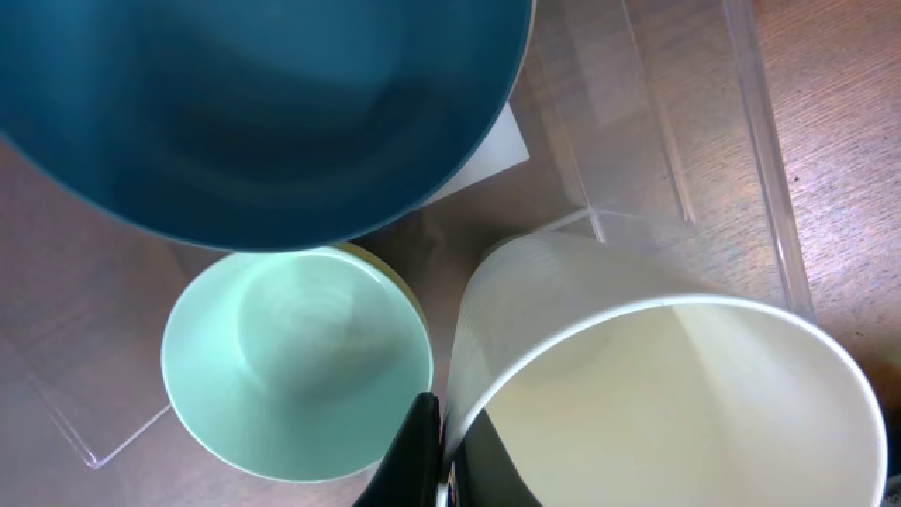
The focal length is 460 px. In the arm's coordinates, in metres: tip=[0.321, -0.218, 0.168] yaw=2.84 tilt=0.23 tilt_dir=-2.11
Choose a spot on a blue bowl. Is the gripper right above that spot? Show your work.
Blue bowl: pixel (258, 124)
Spot straight below the gripper: (433, 243)
Error right in the picture ≈ -0.083 m
Error up in the picture ≈ 0.064 m
Picture right, in the arm's axes = (cos(yaw), sin(yaw)) = (cos(2.84), sin(2.84)) = (-0.955, 0.297)
Picture up, in the arm's axes = (-sin(yaw), cos(yaw)) = (-0.297, -0.955)
Move = error right × picture right + error up × picture up = -0.083 × (-0.955, 0.297) + 0.064 × (-0.297, -0.955) = (0.060, -0.086) m
New position = tip + move = (0.321, -0.218) + (0.060, -0.086) = (0.381, -0.304) m
Distance to move = √(0.060² + (-0.086)²) = 0.105 m
Lined up (within 0.02 m)? 0.105 ≥ 0.02, so no
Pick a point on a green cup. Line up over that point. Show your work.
Green cup: pixel (299, 352)
Spot straight below the gripper: (433, 243)
Error right in the picture ≈ -0.074 m
Error up in the picture ≈ -0.056 m
Picture right, in the arm's axes = (cos(yaw), sin(yaw)) = (cos(2.84), sin(2.84)) = (-0.955, 0.297)
Picture up, in the arm's axes = (-sin(yaw), cos(yaw)) = (-0.297, -0.955)
Move = error right × picture right + error up × picture up = -0.074 × (-0.955, 0.297) + (-0.056) × (-0.297, -0.955) = (0.087, 0.032) m
New position = tip + move = (0.321, -0.218) + (0.087, 0.032) = (0.408, -0.186) m
Distance to move = √(0.087² + 0.032²) = 0.093 m
Already lined up (within 0.02 m)? 0.093 ≥ 0.02, so no
